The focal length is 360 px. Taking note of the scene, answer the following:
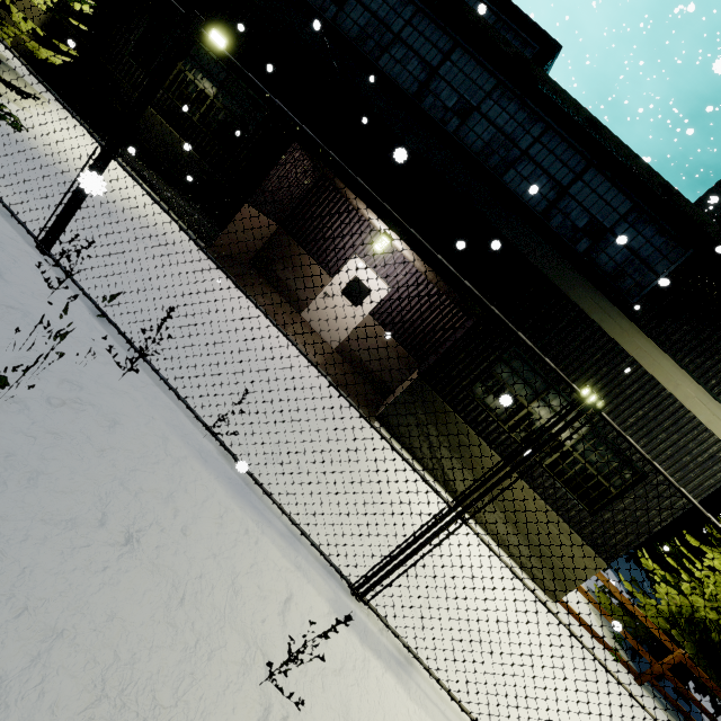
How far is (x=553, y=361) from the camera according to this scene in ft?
26.1

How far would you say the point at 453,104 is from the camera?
7.98m

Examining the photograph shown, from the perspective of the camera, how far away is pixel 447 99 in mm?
7992

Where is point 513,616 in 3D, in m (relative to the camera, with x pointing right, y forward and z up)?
(2.67, 6.30, -4.48)

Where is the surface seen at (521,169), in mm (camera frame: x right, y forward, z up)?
(3493, 7844, 4155)

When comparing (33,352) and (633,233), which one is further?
(633,233)

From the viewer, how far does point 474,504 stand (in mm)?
3449

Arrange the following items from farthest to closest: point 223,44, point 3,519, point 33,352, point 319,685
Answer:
point 223,44 → point 33,352 → point 319,685 → point 3,519

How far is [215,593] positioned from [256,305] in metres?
2.54

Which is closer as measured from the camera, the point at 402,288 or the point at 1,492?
the point at 1,492

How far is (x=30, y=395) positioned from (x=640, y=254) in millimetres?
10016

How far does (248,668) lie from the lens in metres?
2.51

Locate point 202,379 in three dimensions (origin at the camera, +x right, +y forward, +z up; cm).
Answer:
(-208, 473, -24)

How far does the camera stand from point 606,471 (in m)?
8.09

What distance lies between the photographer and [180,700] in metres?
2.11

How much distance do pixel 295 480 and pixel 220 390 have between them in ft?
5.14

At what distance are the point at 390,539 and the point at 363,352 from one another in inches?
247

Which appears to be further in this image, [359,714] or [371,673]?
[371,673]

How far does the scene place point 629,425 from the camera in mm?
7777

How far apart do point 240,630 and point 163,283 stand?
525cm

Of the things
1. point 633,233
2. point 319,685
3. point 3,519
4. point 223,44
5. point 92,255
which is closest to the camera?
point 3,519

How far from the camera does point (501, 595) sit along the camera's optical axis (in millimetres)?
6625

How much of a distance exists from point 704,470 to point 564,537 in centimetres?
317
